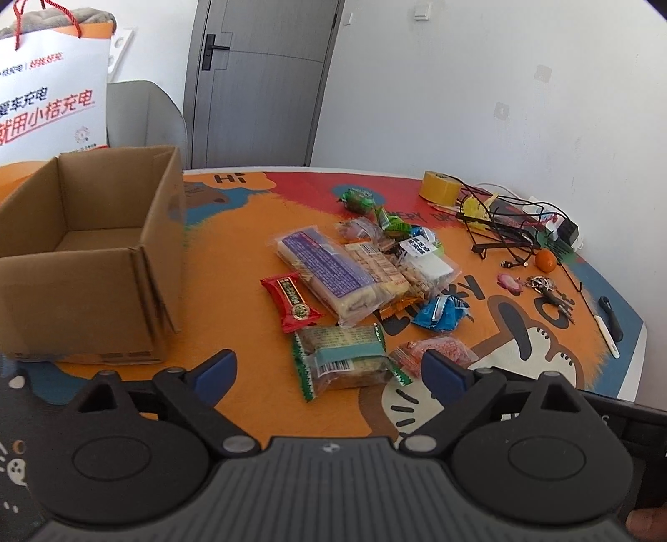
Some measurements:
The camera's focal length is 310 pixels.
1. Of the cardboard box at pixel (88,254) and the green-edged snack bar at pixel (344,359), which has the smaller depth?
That would be the cardboard box.
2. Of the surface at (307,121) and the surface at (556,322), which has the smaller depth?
That would be the surface at (556,322).
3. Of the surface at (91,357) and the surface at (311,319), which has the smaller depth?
That would be the surface at (91,357).
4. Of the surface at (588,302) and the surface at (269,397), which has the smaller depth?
That would be the surface at (269,397).
